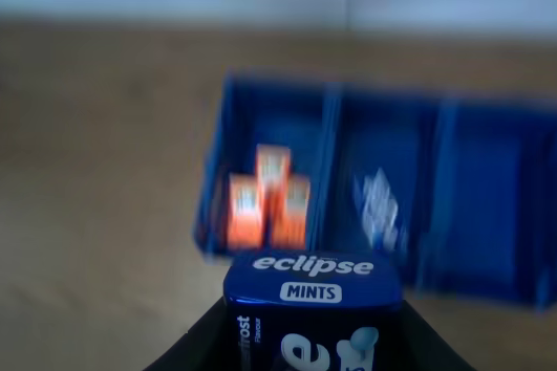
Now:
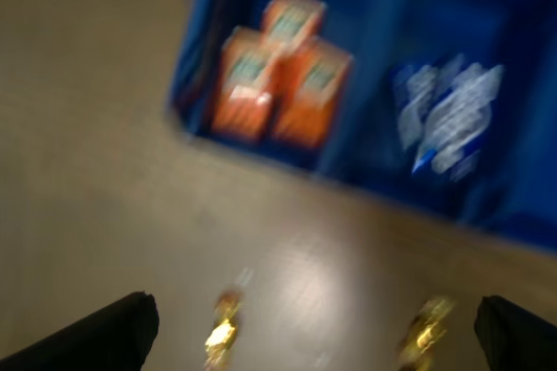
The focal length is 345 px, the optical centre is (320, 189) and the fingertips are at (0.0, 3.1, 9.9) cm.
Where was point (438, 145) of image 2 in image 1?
[381, 228]
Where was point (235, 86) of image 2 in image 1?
[239, 215]
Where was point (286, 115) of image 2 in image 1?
[278, 229]
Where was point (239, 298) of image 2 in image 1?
out of view
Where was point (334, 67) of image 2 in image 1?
[303, 189]
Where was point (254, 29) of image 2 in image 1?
[248, 174]
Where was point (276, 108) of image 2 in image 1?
[269, 226]
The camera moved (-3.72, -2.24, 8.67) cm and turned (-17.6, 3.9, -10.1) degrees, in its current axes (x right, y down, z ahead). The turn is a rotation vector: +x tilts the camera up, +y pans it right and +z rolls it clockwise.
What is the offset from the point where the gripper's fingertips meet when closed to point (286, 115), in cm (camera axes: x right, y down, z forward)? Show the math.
Match in image 1: (278, 229)
Lens distortion: small
With the camera's turn undone = (278, 229) rotated by (17.6, -3.9, 10.1) degrees = (256, 112)
Shift in x = 256 − 286 = -30 px
Pixels from centre = 256 − 320 = -64 px
Depth = (focal length × move right − pixels from centre × move ahead) ÷ shift = (345 × (-3.72) − (-64) × 8.67) ÷ (-30) = (-1283.4 − (-554.88)) ÷ (-30) = -728.52 ÷ (-30) = 24.3 cm
Right of the camera = (x − centre x) × depth ÷ focal length = (286 − 320) × 24.3 ÷ 345 = -2.4 cm
Down from the camera = (y − centre y) × depth ÷ focal length = (115 − 189) × 24.3 ÷ 345 = -5.2 cm
From the fingertips = (right, down, depth) − fingertips = (-2.4, -5.2, 24.3) − (0.0, 3.1, 9.9) = (-2.4, -8.3, 14.4) cm
Would closing now pinch that exact spot? no
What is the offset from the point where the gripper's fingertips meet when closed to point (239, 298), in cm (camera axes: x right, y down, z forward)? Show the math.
Match in image 1: out of view, so can't triangulate
Depth ≈ 27.4 cm
Right of the camera = (x − centre x) × depth ÷ focal length = (239 − 320) × 27.4 ÷ 345 = -6.4 cm
Down from the camera = (y − centre y) × depth ÷ focal length = (298 − 189) × 27.4 ÷ 345 = 8.7 cm
From the fingertips = (right, down, depth) − fingertips = (-6.4, 8.7, 27.4) − (0.0, 3.1, 9.9) = (-6.4, 5.6, 17.5) cm
Would closing now pinch that exact spot? no
